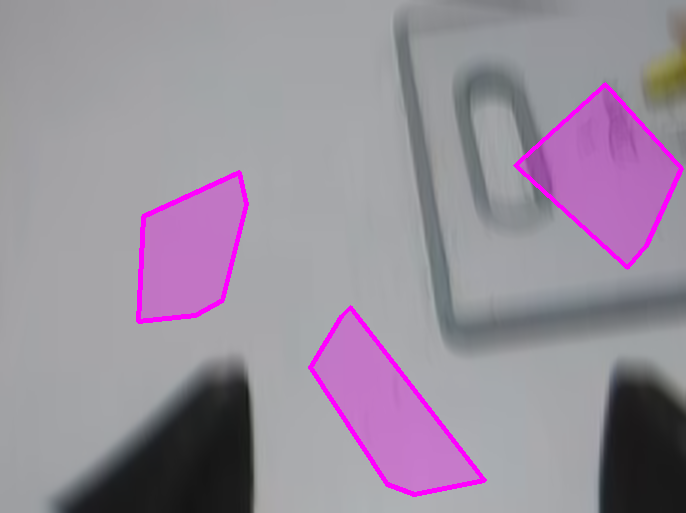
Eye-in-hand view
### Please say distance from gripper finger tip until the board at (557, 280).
About 32.6 centimeters.

